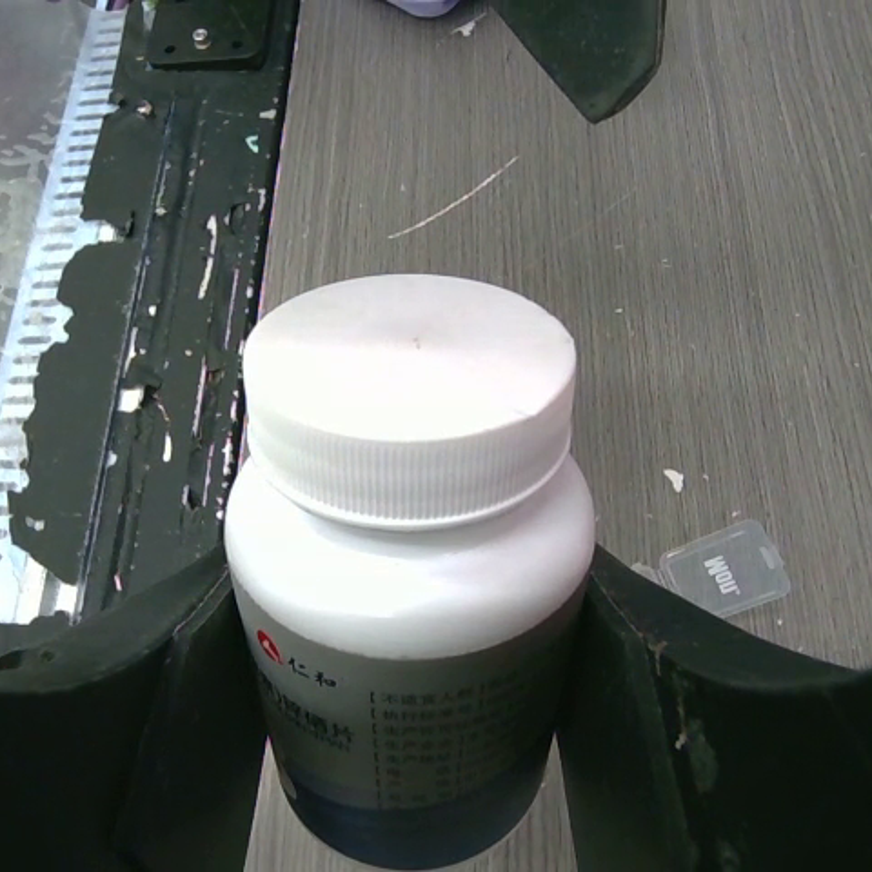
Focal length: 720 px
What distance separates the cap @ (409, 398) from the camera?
about 7.7 centimeters
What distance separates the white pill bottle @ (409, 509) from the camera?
about 7.7 centimeters
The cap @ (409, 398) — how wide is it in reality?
about 3.6 centimeters
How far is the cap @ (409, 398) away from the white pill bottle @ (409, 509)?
about 1.2 centimeters
